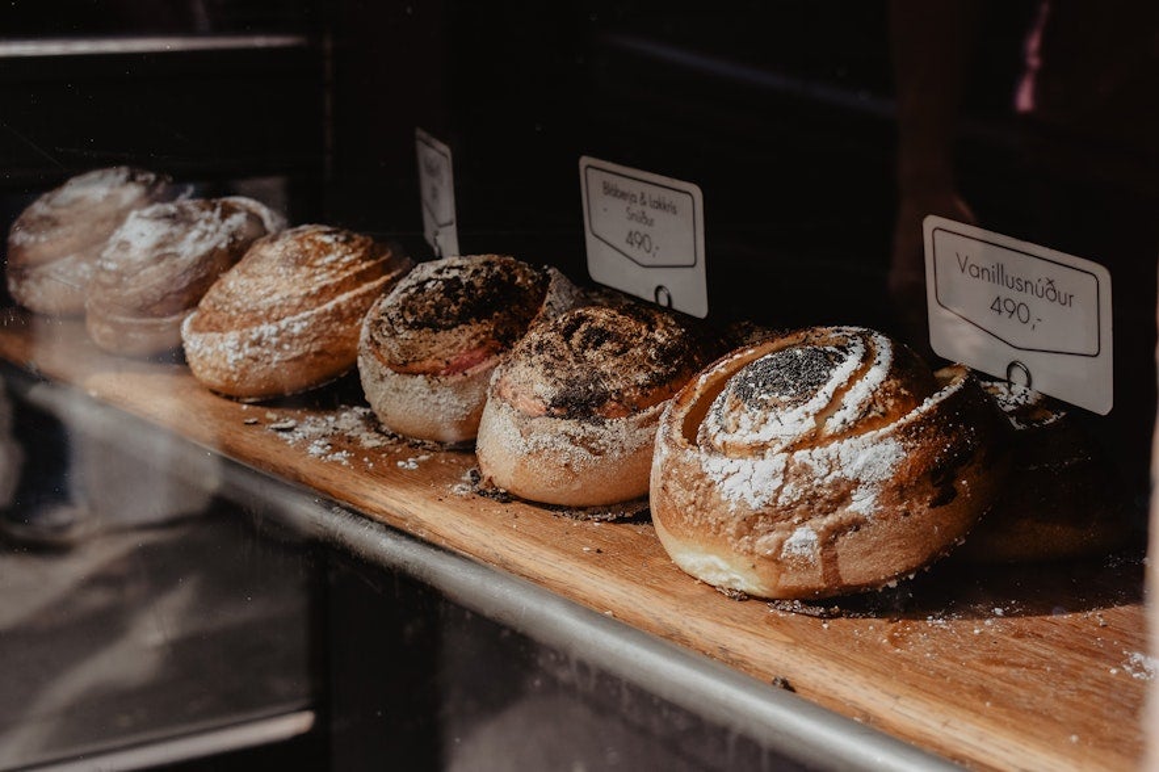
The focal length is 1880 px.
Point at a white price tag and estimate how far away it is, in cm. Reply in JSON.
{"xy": [1020, 313], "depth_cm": 67.5}
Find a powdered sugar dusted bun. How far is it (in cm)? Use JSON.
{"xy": [822, 466], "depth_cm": 64.5}
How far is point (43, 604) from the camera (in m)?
0.81
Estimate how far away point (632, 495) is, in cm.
74.3
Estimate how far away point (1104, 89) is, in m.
0.72
